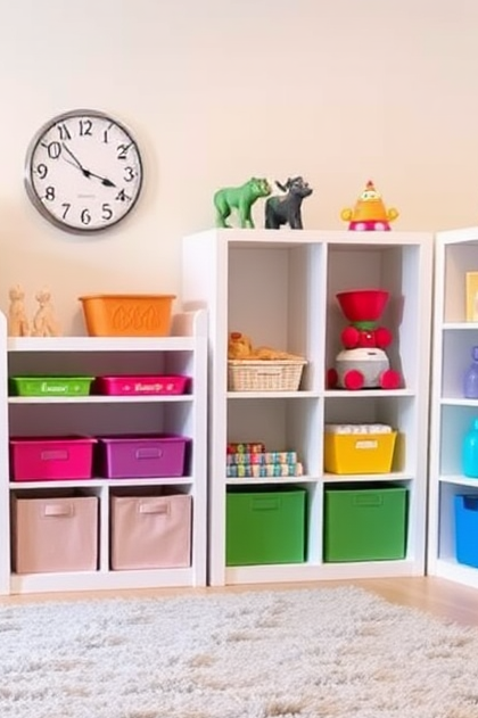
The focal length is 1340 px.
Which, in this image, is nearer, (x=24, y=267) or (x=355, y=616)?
(x=355, y=616)

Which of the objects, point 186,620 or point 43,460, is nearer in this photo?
point 186,620

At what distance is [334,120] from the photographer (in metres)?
5.39

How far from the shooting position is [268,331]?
5.30 meters

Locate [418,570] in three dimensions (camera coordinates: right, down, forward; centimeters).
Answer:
(68, 81, 508)

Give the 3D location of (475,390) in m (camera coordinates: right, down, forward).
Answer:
(0.87, 0.12, 5.01)

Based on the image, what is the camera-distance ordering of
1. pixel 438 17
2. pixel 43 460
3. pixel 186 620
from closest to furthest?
pixel 186 620 < pixel 43 460 < pixel 438 17

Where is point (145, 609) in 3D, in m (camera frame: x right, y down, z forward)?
(-0.29, 0.78, 4.13)

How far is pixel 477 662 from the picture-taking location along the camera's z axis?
345cm

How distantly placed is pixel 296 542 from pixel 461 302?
110 centimetres

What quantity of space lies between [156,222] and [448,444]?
4.57ft

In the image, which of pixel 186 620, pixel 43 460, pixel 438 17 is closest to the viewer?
pixel 186 620

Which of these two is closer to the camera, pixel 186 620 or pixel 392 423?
pixel 186 620

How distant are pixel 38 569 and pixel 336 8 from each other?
2.46 metres

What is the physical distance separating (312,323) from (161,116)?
98cm

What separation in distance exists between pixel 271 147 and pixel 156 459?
1347 millimetres

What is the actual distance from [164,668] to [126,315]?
1.77 meters

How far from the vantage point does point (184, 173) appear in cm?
520

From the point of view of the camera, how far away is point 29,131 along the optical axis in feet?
16.4

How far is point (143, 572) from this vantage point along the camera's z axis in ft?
15.5

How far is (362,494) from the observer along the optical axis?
16.5 ft

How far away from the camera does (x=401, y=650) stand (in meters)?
3.58

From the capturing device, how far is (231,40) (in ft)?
17.2
